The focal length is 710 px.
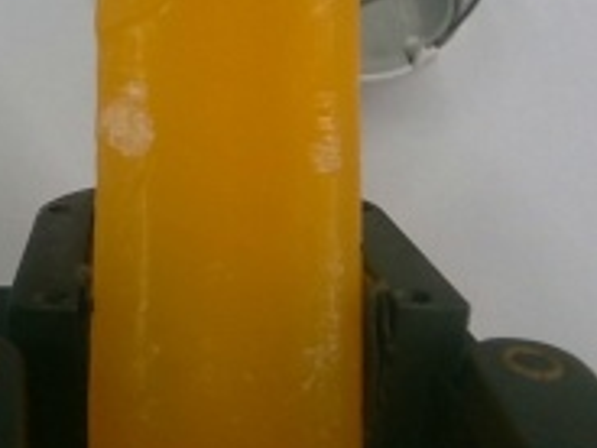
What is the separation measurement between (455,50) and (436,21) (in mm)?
52

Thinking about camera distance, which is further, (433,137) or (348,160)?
(433,137)

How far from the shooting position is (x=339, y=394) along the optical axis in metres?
0.079

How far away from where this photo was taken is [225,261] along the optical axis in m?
0.076

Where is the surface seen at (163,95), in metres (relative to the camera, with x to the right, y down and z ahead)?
(-0.015, -0.014, 0.075)

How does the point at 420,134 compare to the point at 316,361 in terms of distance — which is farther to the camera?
the point at 420,134

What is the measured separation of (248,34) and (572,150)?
23.8cm

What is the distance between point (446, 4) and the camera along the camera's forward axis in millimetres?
241

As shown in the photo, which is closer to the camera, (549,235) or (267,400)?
(267,400)

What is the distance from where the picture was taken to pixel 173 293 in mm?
75

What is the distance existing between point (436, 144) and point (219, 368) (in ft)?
0.707

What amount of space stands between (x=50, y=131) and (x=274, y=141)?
188 mm

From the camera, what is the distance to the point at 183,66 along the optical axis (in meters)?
0.076

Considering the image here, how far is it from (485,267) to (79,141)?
0.152 metres

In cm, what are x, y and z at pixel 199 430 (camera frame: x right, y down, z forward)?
(-1.1, 2.2, 7.5)

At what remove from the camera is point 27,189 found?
0.774 feet

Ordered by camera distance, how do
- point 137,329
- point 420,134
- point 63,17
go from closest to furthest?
point 137,329 → point 63,17 → point 420,134

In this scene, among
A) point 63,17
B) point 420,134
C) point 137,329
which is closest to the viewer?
point 137,329

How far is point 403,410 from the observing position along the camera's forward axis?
0.265ft

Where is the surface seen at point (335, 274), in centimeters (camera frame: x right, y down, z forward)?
(0.4, 0.5, 7.9)

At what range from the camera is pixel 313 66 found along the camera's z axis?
0.257 ft

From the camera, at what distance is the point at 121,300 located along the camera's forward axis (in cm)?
7.5

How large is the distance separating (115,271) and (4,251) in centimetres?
17.5
